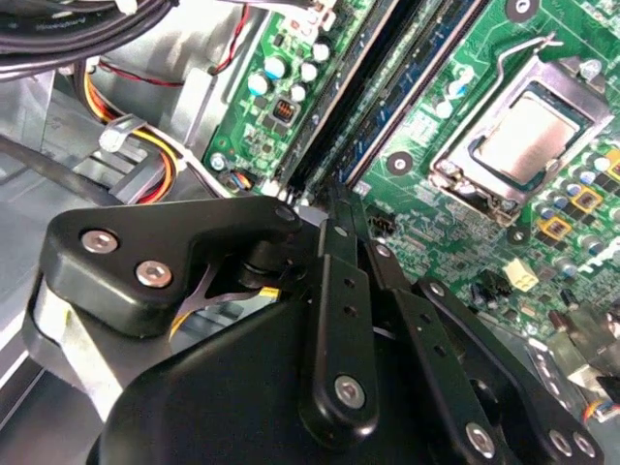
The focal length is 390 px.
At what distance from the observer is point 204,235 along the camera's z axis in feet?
0.304

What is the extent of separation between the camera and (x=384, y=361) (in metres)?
0.086

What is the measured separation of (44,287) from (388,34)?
142mm

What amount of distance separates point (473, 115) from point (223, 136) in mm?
110

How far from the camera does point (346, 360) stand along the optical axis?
0.232ft

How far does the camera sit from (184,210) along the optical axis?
9.7 cm

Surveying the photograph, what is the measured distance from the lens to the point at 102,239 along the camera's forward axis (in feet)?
0.249

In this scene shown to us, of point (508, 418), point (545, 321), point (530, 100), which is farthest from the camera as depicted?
point (545, 321)

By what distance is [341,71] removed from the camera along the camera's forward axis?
146 mm

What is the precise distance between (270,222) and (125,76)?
118mm

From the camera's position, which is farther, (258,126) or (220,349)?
(258,126)

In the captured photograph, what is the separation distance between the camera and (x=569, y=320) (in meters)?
0.219

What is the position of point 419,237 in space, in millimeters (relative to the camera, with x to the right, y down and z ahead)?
(58, 4, 201)

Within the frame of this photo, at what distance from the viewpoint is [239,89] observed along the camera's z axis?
0.166m

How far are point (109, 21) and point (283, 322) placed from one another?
9.7 cm

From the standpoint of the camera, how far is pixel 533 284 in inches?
7.72

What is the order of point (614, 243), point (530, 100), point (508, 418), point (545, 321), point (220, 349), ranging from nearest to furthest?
point (220, 349), point (508, 418), point (530, 100), point (614, 243), point (545, 321)

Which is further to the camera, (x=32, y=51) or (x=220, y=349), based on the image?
(x=32, y=51)

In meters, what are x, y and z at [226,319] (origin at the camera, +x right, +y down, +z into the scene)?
(-0.055, 0.060, 0.257)

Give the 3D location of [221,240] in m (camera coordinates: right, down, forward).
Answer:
(-0.022, 0.003, 0.098)

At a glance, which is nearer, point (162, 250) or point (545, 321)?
point (162, 250)

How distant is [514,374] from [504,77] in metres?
0.118

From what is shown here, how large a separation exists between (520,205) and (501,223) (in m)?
0.012
